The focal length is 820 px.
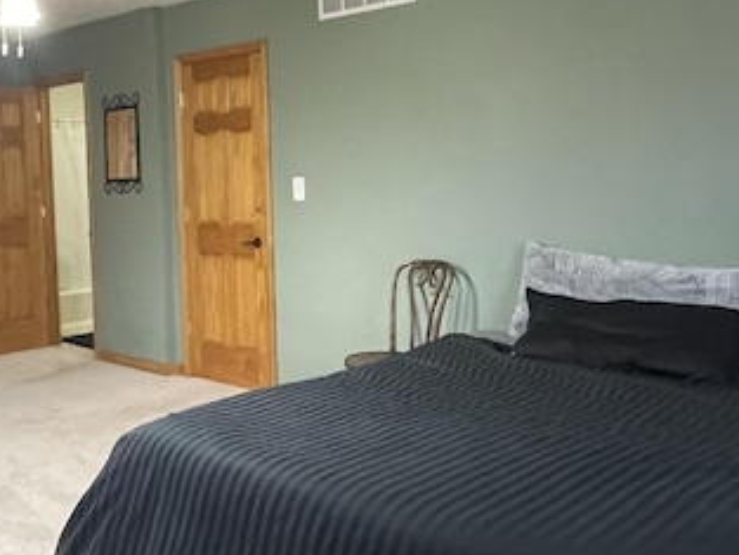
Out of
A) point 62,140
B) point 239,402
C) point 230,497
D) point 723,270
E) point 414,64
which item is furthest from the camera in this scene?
point 62,140

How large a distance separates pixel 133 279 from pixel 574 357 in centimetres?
348

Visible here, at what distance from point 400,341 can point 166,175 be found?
2019 millimetres

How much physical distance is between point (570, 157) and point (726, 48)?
0.72 m

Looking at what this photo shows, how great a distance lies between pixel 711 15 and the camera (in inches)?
119

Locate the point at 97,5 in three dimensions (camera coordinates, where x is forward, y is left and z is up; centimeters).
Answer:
(499, 170, 170)

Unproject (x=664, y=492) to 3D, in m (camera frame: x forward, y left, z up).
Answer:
(1.73, -0.60, -0.44)

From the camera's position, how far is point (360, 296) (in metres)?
4.33

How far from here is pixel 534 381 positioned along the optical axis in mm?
2689

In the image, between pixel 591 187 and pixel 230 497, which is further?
pixel 591 187

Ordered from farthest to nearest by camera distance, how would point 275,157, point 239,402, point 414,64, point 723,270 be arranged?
point 275,157 → point 414,64 → point 723,270 → point 239,402

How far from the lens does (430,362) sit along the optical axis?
2.99m

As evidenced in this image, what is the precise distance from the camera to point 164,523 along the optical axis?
2.13 meters

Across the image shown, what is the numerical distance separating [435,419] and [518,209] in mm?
1610

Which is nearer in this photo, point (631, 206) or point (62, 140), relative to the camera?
point (631, 206)

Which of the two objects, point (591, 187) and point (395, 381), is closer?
point (395, 381)

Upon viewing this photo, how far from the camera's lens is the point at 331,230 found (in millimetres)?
4418

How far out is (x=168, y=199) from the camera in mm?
5198

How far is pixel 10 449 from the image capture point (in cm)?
390

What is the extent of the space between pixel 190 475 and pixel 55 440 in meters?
2.23

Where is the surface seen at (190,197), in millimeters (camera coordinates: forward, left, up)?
(5117, 1136, 511)

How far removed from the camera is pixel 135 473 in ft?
7.40

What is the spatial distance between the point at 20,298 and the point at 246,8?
3.01 metres
